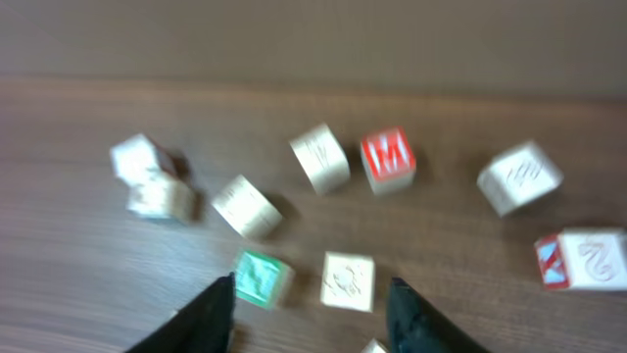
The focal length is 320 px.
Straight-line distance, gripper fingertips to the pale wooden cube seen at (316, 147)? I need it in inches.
approximately 6.0 inches
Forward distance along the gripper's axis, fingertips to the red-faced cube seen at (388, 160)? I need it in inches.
approximately 5.4 inches
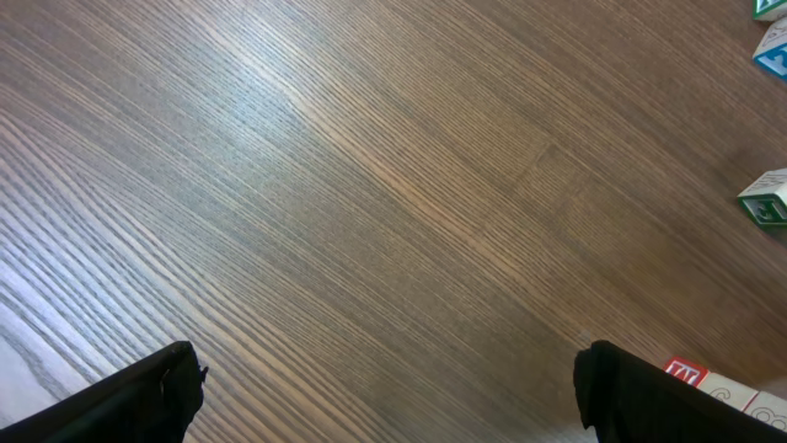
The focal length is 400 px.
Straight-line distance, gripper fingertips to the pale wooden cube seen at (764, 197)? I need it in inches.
approximately 12.3 inches
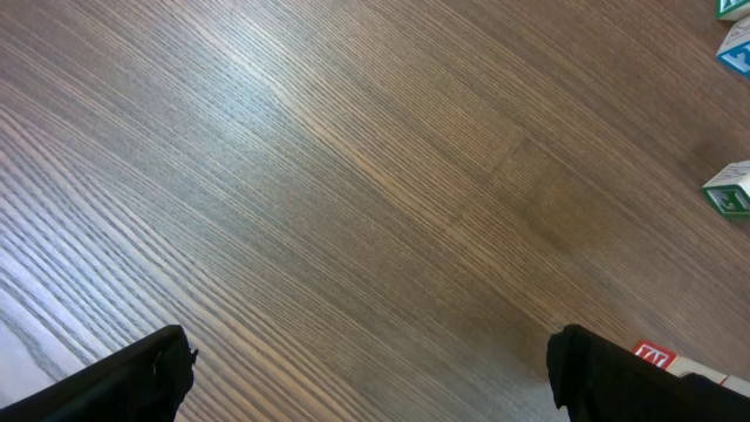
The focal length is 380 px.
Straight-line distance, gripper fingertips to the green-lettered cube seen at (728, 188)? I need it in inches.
approximately 12.3 inches
